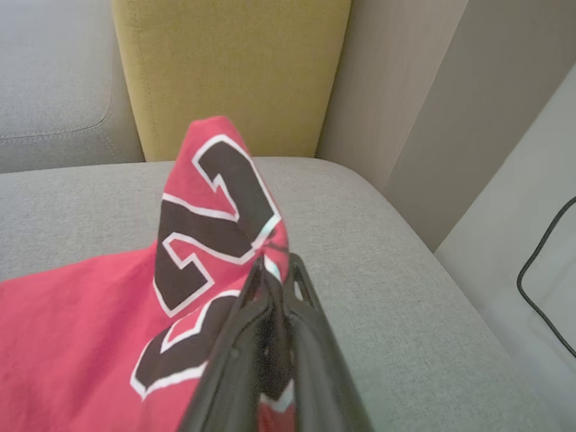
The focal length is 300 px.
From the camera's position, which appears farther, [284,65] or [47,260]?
[284,65]

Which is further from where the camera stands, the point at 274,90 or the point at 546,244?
the point at 546,244

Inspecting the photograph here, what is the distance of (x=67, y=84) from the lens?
1.678 feet

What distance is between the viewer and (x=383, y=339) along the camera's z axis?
22.0cm

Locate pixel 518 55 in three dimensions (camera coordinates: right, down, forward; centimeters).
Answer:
(28.1, -19.6, 37.6)

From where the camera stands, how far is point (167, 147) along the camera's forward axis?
45.7 centimetres

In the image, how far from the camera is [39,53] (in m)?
0.572

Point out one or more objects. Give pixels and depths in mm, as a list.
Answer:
- yellow backrest [226,72]: 407 mm

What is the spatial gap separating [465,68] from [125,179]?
407 millimetres

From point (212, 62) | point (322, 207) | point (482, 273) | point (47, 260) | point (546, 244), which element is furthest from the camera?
point (482, 273)

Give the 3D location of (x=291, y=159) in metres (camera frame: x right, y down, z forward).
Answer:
(0.005, -0.079, 0.430)

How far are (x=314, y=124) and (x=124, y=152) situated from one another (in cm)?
33.0

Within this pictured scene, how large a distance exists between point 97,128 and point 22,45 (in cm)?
34.0

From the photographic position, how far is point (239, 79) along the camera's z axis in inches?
16.45

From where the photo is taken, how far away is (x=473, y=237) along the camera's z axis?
62.6cm

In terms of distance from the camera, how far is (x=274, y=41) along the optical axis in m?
0.403

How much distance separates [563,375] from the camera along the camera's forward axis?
48.9 cm

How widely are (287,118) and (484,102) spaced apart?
27.5 cm
